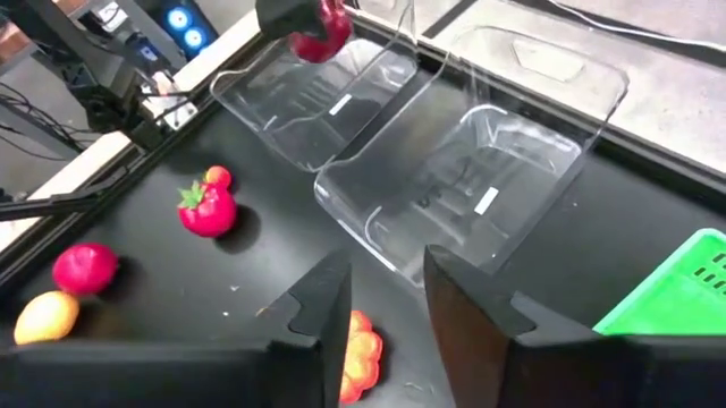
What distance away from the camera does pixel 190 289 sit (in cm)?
46.7

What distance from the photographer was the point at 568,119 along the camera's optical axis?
394 mm

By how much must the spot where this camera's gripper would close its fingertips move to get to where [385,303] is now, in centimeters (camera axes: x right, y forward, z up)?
(1.5, 27.2, -8.4)

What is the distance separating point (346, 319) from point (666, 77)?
68.05 inches

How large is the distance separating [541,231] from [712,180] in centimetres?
14.9

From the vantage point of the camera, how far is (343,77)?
568mm

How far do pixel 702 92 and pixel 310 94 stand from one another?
1441 mm

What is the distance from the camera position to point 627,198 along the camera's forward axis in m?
0.35

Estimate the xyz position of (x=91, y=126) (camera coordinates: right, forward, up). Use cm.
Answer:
(-39.1, 53.2, 11.3)

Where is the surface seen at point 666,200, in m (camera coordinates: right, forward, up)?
(0.288, 0.345, 0.004)

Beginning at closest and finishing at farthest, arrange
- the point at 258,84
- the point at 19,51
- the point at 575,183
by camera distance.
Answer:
the point at 575,183 < the point at 258,84 < the point at 19,51

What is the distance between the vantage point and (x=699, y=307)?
295 millimetres

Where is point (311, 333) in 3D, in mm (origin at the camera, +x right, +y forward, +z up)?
(-8, 59, -21)

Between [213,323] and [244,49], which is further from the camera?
[244,49]

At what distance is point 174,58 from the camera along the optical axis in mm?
1775

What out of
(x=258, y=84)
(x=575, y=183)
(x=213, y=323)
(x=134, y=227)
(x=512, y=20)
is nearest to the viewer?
(x=575, y=183)

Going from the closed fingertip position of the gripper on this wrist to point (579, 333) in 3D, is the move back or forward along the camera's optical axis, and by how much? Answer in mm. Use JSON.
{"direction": "back", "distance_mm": 50}

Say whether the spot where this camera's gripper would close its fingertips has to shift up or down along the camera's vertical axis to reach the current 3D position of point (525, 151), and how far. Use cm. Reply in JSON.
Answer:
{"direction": "up", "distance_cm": 7.7}

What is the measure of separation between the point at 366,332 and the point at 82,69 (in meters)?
0.48

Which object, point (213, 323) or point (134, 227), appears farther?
point (134, 227)

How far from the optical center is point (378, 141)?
0.48 meters

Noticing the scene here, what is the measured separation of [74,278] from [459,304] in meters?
0.56

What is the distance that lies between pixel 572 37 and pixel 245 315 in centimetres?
172.4

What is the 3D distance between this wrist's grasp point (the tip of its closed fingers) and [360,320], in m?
0.24

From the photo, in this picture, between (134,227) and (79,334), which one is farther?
(134,227)

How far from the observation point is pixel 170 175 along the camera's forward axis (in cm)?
58.8

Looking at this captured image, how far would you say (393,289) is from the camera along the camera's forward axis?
1.264 feet
